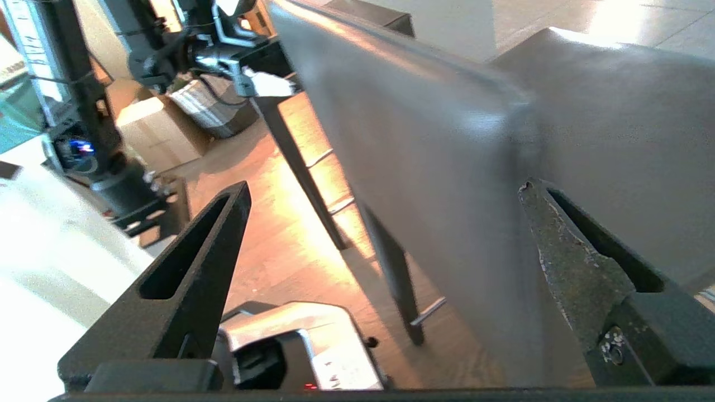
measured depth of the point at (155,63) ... 47.3 cm
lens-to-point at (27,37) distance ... 43.5 cm
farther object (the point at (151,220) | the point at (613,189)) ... the point at (151,220)
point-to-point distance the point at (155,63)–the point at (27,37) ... 14.4 cm
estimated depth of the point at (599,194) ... 32.8 cm
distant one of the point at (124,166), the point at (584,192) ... the point at (124,166)
